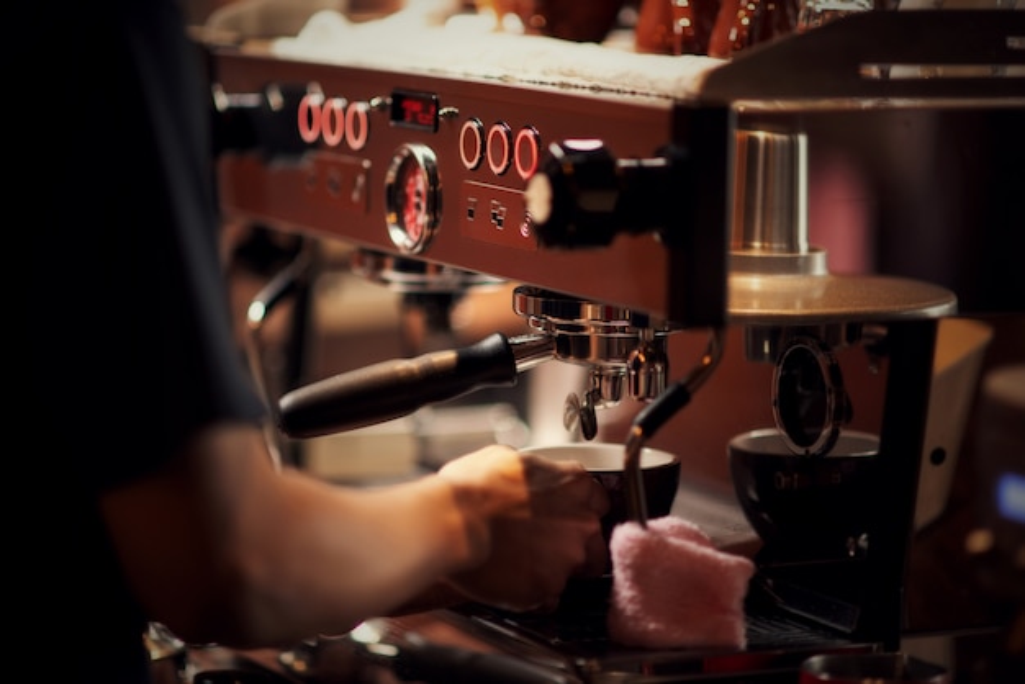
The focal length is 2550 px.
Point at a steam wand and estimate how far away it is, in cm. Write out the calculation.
Position in the image: (660, 418)
Edge pixels: (627, 511), (716, 328)
Span in the image = √((716 - 627)² + (511 - 328)²) = 203 px
Real span ≈ 10.5 cm
Depth = focal length × real span / span in the image = 2550 × 10.5 / 203 = 131.9 cm
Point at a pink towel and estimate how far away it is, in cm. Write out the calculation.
Position in the image: (675, 588)
Edge pixels: (609, 549), (744, 622)
Span in the image = √((744 - 609)² + (622 - 549)²) = 153 px
Real span ≈ 8.3 cm
Depth = focal length × real span / span in the image = 2550 × 8.3 / 153 = 138.3 cm
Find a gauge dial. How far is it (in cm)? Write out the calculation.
Position in the image: (413, 197)
Edge pixels: (411, 252), (415, 144)
Span in the image = √((415 - 411)² + (252 - 144)²) = 108 px
Real span ≈ 6.8 cm
Depth = focal length × real span / span in the image = 2550 × 6.8 / 108 = 160.6 cm
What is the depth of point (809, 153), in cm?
134.8
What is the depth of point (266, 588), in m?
1.183
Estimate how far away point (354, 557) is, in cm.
123.0
